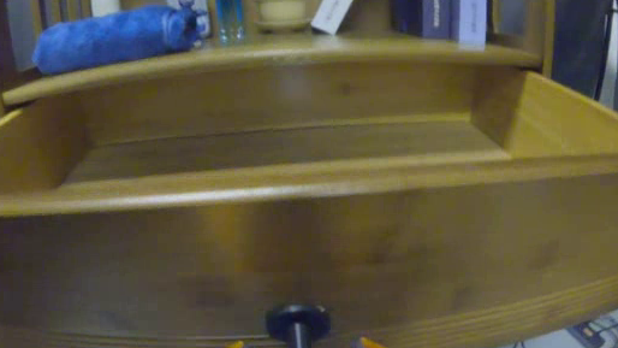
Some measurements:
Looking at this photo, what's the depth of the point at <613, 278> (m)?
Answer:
0.166 metres
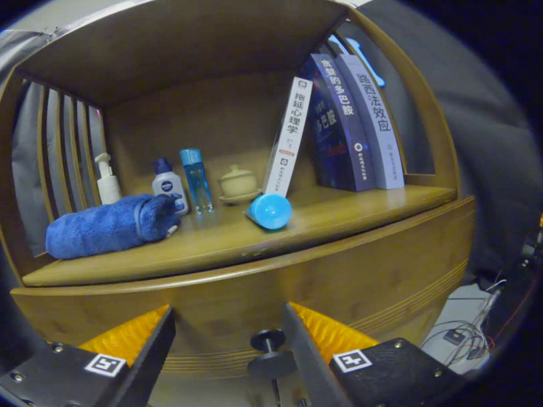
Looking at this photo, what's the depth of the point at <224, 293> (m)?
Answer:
0.132 metres
